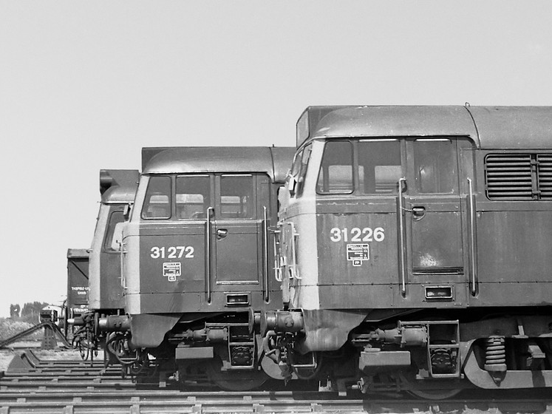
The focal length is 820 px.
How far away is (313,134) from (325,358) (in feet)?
9.60

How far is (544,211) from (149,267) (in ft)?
18.4

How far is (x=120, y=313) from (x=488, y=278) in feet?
24.2

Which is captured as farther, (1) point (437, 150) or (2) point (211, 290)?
(2) point (211, 290)

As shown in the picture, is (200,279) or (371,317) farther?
(200,279)

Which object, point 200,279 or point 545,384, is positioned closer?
point 545,384

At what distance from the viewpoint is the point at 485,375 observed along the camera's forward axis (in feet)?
32.2

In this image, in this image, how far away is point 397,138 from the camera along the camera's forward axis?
9807 mm

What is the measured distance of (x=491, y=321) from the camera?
9.90 m

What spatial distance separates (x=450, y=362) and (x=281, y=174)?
13.0 feet

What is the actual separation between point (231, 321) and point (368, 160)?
390cm

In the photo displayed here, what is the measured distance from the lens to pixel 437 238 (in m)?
9.72

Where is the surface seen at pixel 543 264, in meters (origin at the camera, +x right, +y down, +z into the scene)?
(3.14, 0.67, 9.68)

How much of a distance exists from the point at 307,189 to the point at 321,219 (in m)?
0.43

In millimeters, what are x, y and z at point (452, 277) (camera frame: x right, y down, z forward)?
(2080, 831, 9692)

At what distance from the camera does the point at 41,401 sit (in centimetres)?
1143

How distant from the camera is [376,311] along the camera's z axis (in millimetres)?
9818

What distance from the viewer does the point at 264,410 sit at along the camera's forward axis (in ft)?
33.8

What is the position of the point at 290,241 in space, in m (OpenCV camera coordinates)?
(0.18, 0.43, 10.30)

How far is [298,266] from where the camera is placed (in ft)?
32.8

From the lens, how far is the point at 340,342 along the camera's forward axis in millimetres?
9655
